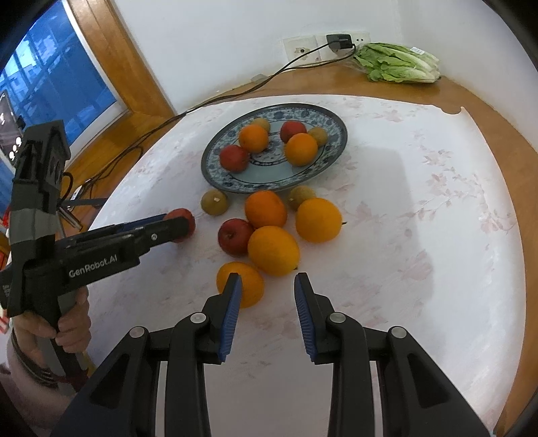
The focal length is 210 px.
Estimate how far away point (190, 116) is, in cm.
40.1
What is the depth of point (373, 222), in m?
0.158
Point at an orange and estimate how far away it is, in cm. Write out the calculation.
Location: (273, 251)
Edges: (253, 234), (296, 268)
Apparent span = √((296 - 253)² + (268 - 234)²) = 55 px
Real span ≈ 3.9 cm
Depth = focal length × real span / apparent span = 210 × 3.9 / 55 = 14.9 cm
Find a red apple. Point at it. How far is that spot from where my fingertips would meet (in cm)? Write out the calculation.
Where the fingertips would meet: pixel (268, 283), depth ≈ 12.9 cm
Red apple: pixel (236, 231), depth ≈ 15.7 cm
Forward = object depth - fingertip depth = 15.7 - 12.9 = 2.8 cm
Right of the fingertips ≈ -2.5 cm
Down from the fingertips ≈ -3.3 cm
Total distance = √(forward² + right² + down²) = √(2.8² + (-2.5)² + (-3.3)²) = 5.0 cm
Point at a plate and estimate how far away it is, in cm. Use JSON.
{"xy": [268, 170], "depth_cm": 21.7}
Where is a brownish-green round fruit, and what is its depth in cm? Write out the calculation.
Location: (214, 202)
Edges: (205, 193), (224, 212)
Apparent span = √((224 - 205)² + (212 - 193)²) = 27 px
Real span ≈ 2.6 cm
Depth = focal length × real span / apparent span = 210 × 2.6 / 27 = 20.2 cm
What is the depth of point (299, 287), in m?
0.106
